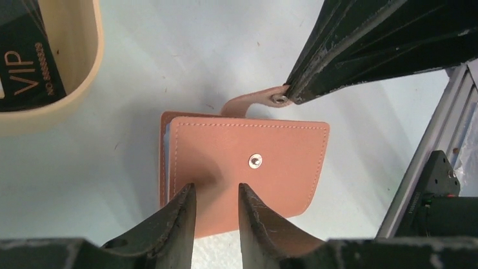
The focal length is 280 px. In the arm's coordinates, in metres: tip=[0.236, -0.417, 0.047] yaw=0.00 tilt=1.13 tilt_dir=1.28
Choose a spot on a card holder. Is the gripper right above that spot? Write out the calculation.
Card holder: pixel (220, 151)
Going straight down, the gripper lands at: (208, 189)
Error right in the image ≈ 0.004 m
Error up in the image ≈ 0.021 m
Image right, in the arm's axes = (cos(yaw), sin(yaw)) = (cos(0.00), sin(0.00)) = (1.000, 0.000)
Image up, in the arm's axes = (-sin(yaw), cos(yaw)) = (0.000, 1.000)
Move = error right × image right + error up × image up = 0.004 × (1.000, 0.000) + 0.021 × (0.000, 1.000) = (0.004, 0.021) m
Goal = tip + move = (0.236, -0.417) + (0.004, 0.021) = (0.240, -0.396) m
Length of the move = √(0.004² + 0.021²) = 0.021 m
Lined up (within 0.02 m)? 0.021 ≥ 0.02, so no
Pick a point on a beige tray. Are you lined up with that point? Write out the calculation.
Beige tray: pixel (72, 20)
Going straight down, the gripper lands at: (208, 189)
Error right in the image ≈ -0.074 m
Error up in the image ≈ 0.086 m
Image right, in the arm's axes = (cos(yaw), sin(yaw)) = (cos(0.00), sin(0.00)) = (1.000, 0.000)
Image up, in the arm's axes = (-sin(yaw), cos(yaw)) = (0.000, 1.000)
Move = error right × image right + error up × image up = -0.074 × (1.000, 0.000) + 0.086 × (0.000, 1.000) = (-0.074, 0.086) m
Goal = tip + move = (0.236, -0.417) + (-0.074, 0.086) = (0.162, -0.331) m
Length of the move = √((-0.074)² + 0.086²) = 0.113 m
Lined up (within 0.02 m)? 0.113 ≥ 0.02, so no
